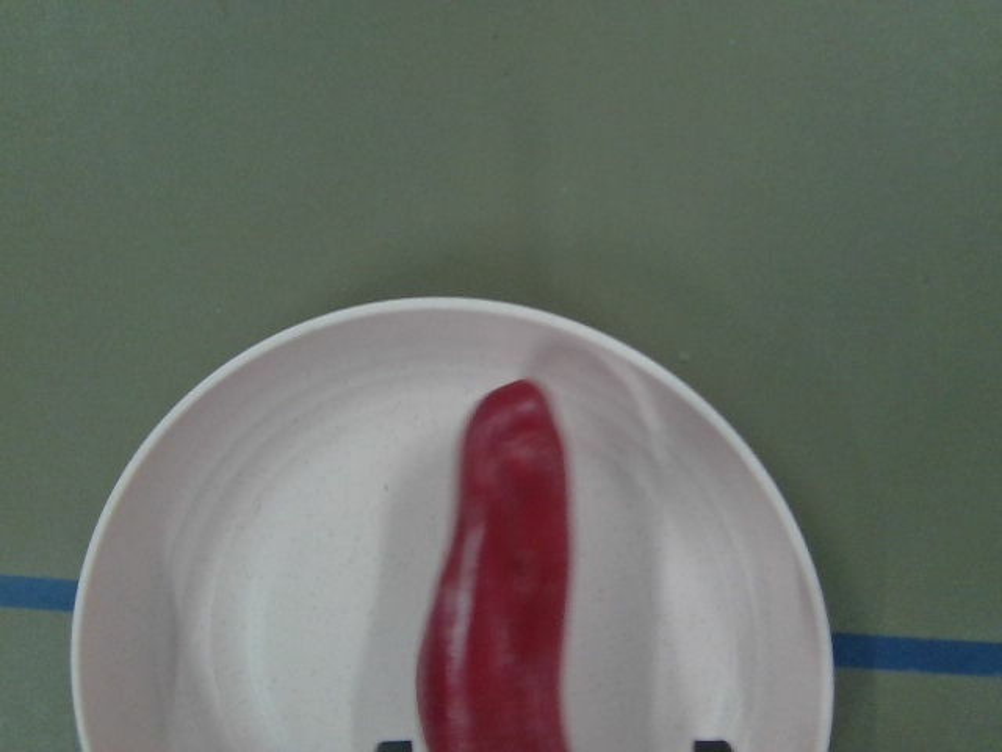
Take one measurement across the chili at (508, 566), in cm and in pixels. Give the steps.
Actual size ≈ 3.4 cm
Endpoints: (444, 566), (568, 567)
Size in the image = √((568 - 444)² + (567 - 566)²) = 124 px
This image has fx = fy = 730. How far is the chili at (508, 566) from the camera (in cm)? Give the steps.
Depth = focal length · actual size / size in the image = 730 · 3.4 / 124 = 20.0 cm
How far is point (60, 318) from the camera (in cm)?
22.1
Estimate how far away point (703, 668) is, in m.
0.204
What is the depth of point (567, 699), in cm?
21.0
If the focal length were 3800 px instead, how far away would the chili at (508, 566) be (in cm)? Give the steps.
Depth = focal length · actual size / size in the image = 3800 · 3.4 / 124 = 104.2 cm
